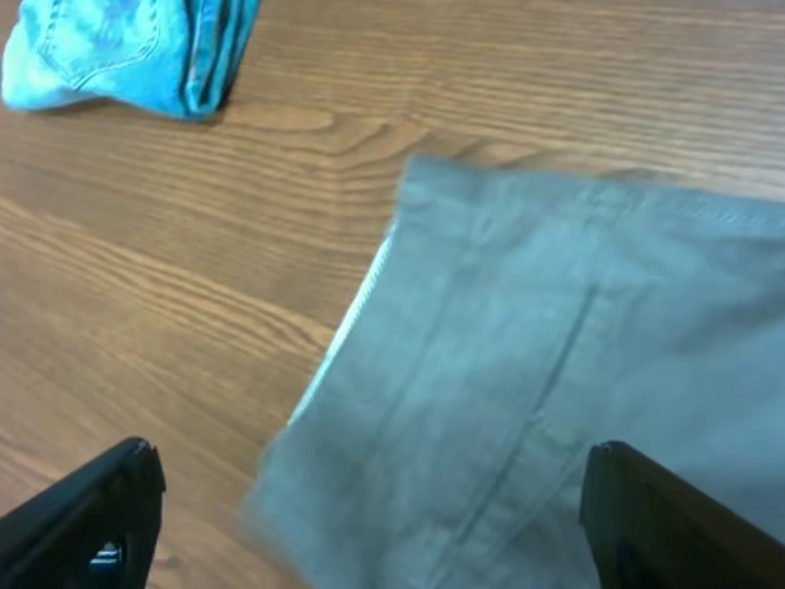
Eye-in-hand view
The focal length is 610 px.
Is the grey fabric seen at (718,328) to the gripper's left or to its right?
right
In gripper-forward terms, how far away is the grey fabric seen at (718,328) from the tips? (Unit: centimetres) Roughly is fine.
13 centimetres
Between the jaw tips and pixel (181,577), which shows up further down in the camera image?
pixel (181,577)
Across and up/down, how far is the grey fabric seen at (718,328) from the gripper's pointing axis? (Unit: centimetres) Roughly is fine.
14 centimetres to the right, then 6 centimetres down
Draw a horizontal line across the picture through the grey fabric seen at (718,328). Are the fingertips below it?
yes
